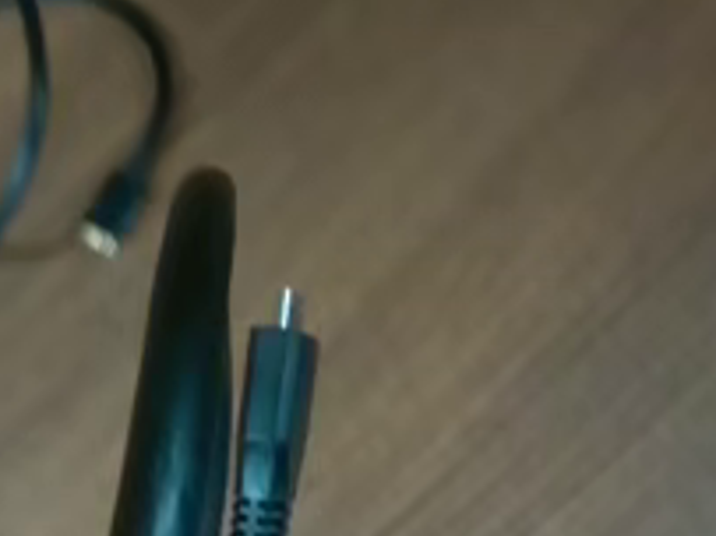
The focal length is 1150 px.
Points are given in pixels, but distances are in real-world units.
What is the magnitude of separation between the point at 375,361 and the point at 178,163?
9.6 cm

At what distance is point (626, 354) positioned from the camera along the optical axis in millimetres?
370

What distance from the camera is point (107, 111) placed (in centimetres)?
40.3

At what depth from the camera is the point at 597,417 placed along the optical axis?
36.3cm

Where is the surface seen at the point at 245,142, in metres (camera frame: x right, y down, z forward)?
(-0.039, -0.042, 0.397)

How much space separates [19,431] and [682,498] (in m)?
0.202

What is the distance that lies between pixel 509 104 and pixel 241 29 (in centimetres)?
9.4

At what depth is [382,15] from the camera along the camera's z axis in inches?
16.22

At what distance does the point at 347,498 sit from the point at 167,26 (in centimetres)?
17.9

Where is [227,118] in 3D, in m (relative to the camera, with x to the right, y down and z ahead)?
(-0.046, -0.051, 0.400)

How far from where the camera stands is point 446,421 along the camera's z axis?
0.363 m

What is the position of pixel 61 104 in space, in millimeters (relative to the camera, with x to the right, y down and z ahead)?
(-105, -59, 404)

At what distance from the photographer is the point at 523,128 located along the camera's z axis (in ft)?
1.300

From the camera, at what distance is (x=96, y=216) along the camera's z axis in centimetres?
38.6

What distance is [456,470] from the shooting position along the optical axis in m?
0.357

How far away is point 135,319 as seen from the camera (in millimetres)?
375
